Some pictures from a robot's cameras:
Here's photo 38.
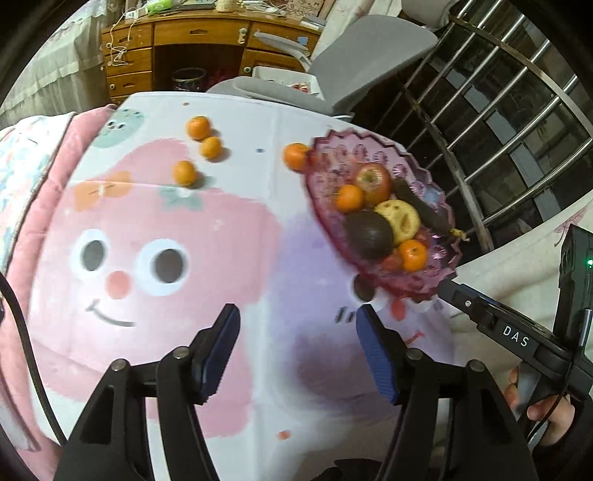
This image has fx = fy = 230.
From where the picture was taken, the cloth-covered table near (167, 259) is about 23 centimetres away.
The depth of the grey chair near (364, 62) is 45 centimetres.
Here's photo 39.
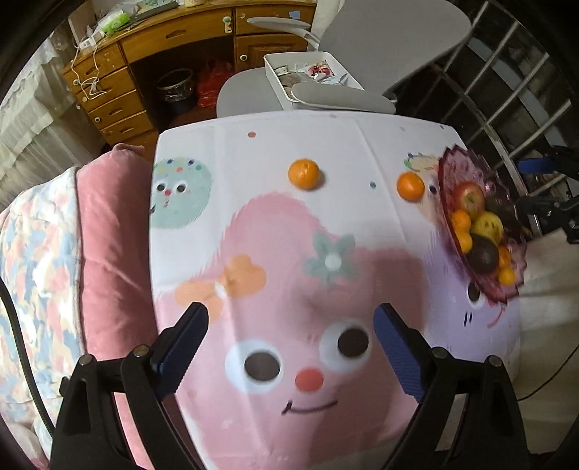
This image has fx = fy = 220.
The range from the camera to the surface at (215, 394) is 21 centimetres.
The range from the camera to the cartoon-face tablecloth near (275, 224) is 28 centimetres.
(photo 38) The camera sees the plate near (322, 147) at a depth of 29 centimetres.
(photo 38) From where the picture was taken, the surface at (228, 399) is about 20 centimetres away.
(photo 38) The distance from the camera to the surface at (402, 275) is 28 centimetres.
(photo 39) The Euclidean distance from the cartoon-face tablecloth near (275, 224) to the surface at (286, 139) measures 14 centimetres.
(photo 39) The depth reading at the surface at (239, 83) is 62 centimetres.
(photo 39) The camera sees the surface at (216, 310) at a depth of 24 centimetres.
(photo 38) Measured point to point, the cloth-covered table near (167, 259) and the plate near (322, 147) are 25 centimetres apart.
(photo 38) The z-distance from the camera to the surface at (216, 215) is 27 centimetres.
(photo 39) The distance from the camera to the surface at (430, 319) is 26 centimetres.
